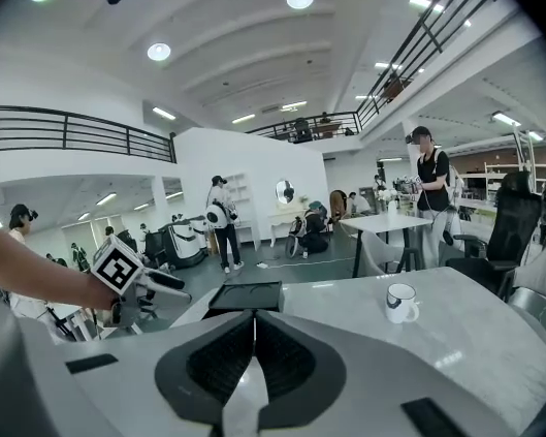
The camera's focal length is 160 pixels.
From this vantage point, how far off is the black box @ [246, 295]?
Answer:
519mm.
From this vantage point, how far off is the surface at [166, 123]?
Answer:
5185mm.
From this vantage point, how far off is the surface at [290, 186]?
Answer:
3928mm.
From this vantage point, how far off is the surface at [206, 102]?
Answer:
5913mm.
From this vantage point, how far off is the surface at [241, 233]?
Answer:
4315mm.
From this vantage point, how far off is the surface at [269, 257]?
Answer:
3075mm.
